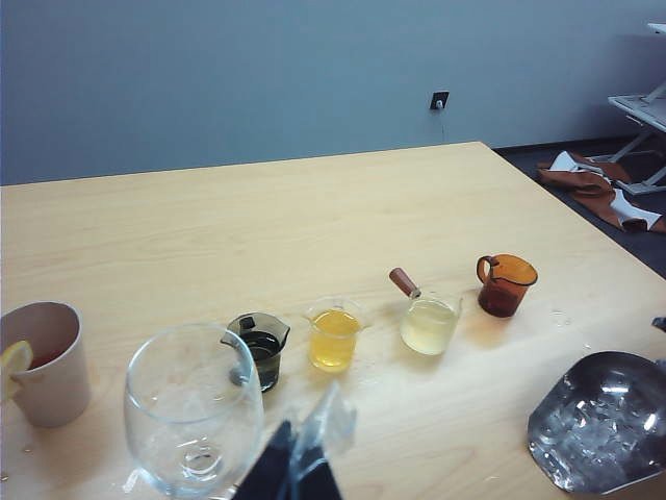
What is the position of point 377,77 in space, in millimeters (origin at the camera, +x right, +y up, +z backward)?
(154, 759, -2070)

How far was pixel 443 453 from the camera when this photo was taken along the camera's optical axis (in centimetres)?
45.2

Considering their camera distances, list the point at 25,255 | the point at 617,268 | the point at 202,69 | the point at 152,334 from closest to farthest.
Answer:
the point at 152,334
the point at 25,255
the point at 617,268
the point at 202,69

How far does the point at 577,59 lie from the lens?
257.1cm

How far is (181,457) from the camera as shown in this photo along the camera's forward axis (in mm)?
256

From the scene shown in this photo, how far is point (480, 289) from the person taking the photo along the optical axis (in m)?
0.65

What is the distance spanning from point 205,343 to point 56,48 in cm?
156.8

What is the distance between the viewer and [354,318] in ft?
1.65

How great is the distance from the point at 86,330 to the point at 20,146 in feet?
4.63

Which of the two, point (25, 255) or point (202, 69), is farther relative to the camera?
point (202, 69)

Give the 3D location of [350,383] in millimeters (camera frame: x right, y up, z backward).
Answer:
(9, -140, -497)

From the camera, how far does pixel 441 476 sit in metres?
0.43

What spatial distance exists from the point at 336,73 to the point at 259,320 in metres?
1.70

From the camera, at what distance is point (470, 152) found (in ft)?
3.23

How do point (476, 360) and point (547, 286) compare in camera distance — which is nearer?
point (476, 360)

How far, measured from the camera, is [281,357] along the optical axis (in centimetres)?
51.2

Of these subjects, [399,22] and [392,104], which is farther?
[392,104]

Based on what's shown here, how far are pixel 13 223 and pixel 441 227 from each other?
603mm

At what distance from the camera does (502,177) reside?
91.6 centimetres

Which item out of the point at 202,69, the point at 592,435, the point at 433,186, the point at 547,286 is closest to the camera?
the point at 592,435

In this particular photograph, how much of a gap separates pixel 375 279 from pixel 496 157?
502 mm

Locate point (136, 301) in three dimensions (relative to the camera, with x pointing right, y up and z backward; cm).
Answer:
(-23.5, -5.8, -54.4)

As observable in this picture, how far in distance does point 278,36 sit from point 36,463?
1660 mm
